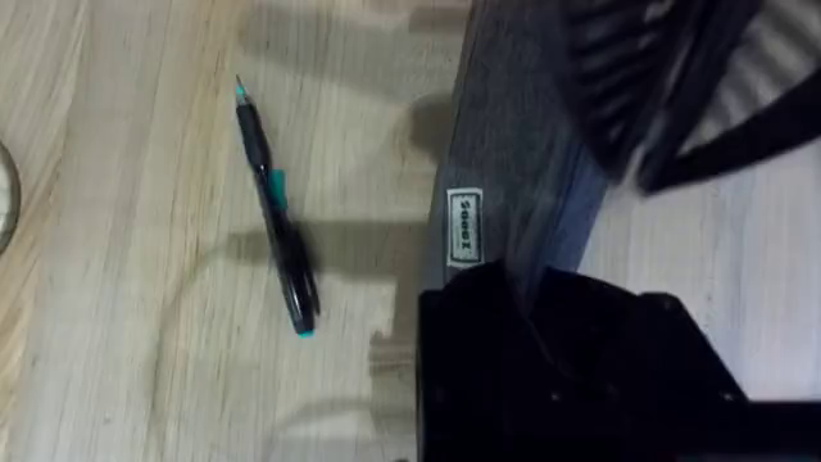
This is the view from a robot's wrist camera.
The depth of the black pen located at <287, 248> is 25.0 cm.
